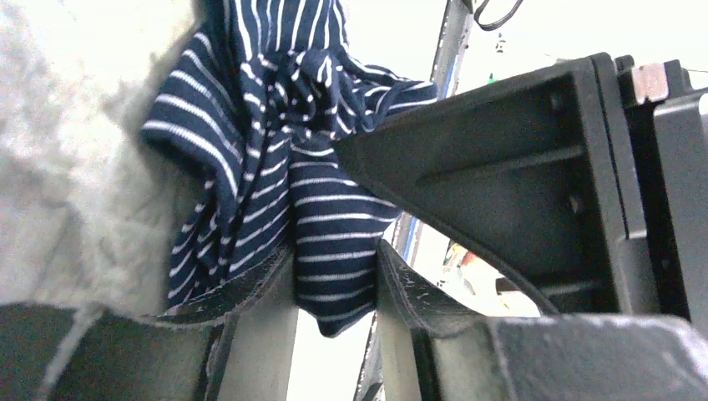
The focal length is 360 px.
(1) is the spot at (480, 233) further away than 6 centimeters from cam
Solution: Yes
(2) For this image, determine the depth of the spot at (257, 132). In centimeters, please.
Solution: Around 10.1 centimeters
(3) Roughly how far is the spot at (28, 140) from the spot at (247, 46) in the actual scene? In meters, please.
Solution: Around 0.052 meters
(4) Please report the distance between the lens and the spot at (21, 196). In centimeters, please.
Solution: Around 6.1 centimeters
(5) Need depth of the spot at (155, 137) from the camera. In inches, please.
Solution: Around 3.1 inches
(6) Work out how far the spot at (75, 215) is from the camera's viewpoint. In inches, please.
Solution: Around 2.8 inches
